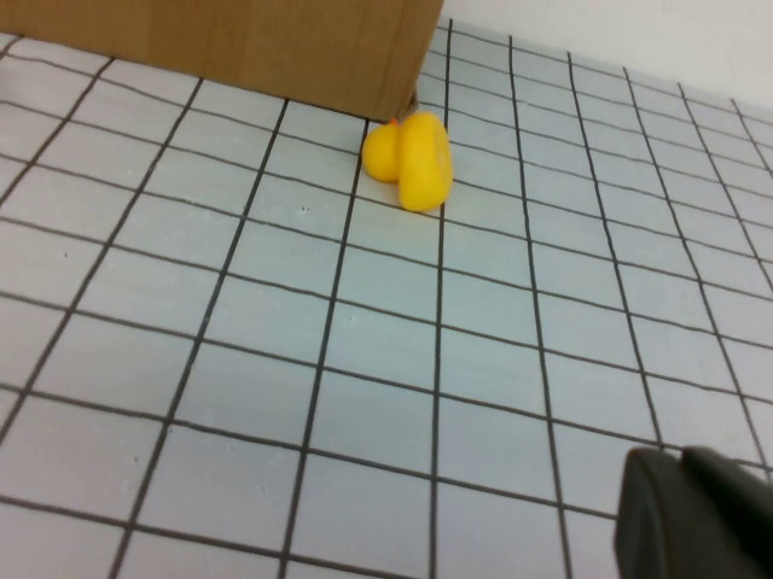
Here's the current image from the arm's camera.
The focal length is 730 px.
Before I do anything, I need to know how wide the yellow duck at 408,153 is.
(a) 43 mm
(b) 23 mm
(a) 43 mm
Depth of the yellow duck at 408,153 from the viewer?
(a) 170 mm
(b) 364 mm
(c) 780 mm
(b) 364 mm
